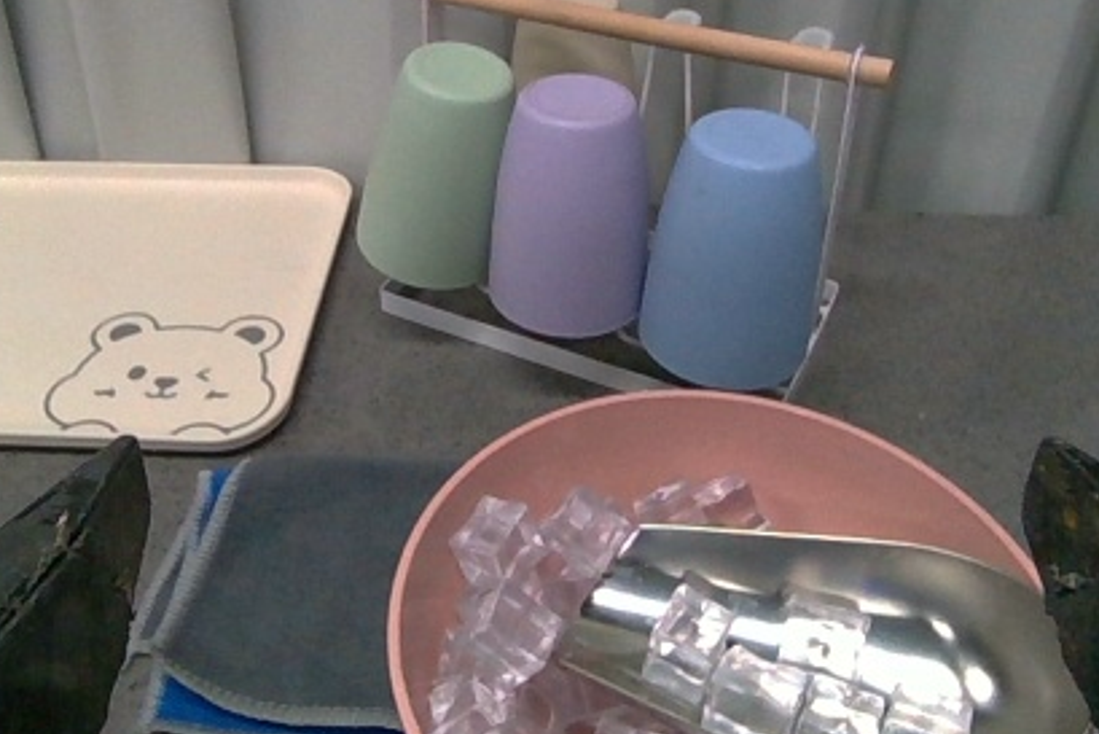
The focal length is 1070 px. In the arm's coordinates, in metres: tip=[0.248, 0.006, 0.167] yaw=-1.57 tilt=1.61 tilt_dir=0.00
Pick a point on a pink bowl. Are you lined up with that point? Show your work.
Pink bowl: pixel (826, 479)
Going straight down, the gripper lands: below the image
Gap right in the image ≈ 0.111 m
Gap up in the image ≈ 0.220 m
Image right, in the arm's axes = (cos(yaw), sin(yaw)) = (cos(-1.57), sin(-1.57)) = (0.001, -1.000)
Image up, in the arm's axes = (-sin(yaw), cos(yaw)) = (1.000, 0.001)
Move = gap right × image right + gap up × image up = 0.111 × (0.001, -1.000) + 0.220 × (1.000, 0.001) = (0.220, -0.111) m
New position = tip + move = (0.248, 0.006) + (0.220, -0.111) = (0.468, -0.105) m
Distance to move = √(0.220² + (-0.111)²) = 0.246 m
Lined up (within 0.02 m)? 0.246 ≥ 0.02, so no
